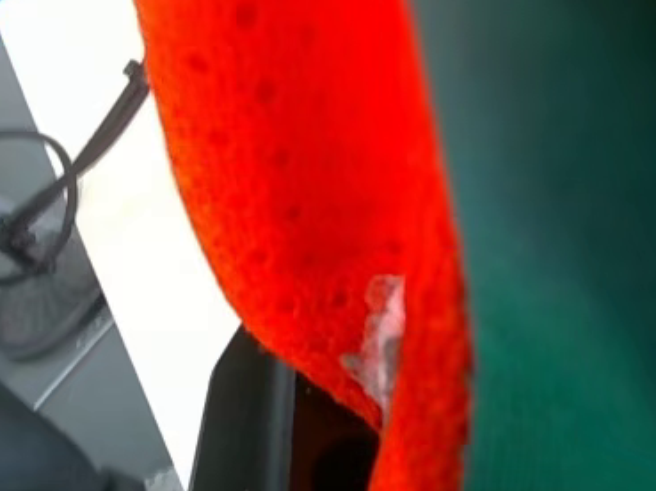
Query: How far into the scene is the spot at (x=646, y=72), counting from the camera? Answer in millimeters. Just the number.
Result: 48
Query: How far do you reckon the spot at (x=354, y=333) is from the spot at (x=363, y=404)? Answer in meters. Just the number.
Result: 0.007
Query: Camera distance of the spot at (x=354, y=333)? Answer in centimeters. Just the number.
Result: 6.2
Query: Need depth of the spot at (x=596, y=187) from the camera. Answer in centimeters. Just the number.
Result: 5.0
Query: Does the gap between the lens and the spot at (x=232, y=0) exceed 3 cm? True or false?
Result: true
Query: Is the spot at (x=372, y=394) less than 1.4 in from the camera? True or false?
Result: false
